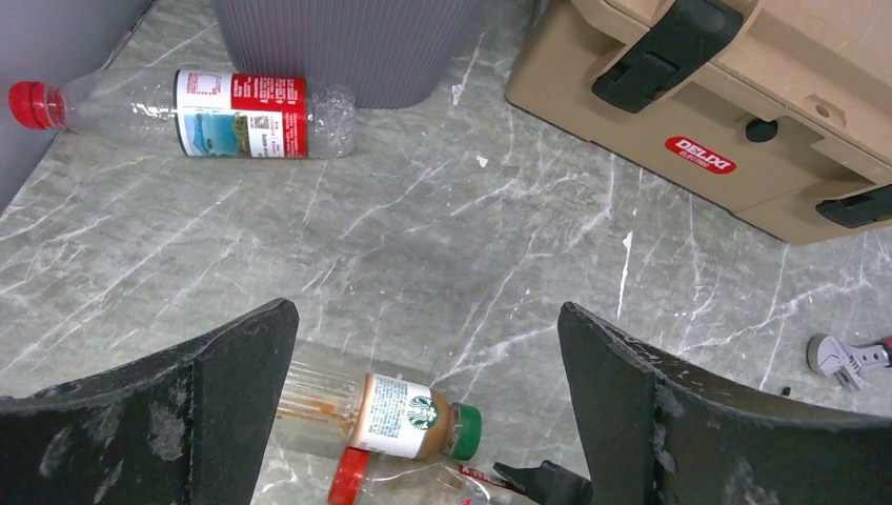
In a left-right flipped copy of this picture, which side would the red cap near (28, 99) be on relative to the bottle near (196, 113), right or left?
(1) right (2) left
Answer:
(1) right
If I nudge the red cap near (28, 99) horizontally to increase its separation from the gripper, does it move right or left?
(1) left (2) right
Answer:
(1) left
